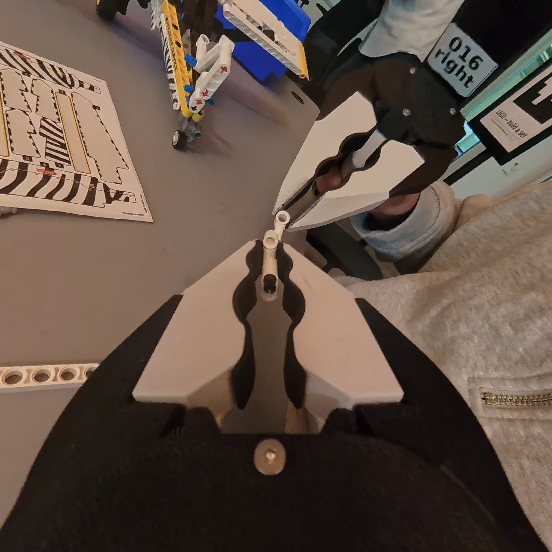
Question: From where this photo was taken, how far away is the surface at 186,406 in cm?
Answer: It's about 6.4 centimeters away.

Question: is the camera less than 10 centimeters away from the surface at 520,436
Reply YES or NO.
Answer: NO

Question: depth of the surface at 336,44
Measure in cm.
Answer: About 173.3 centimeters.

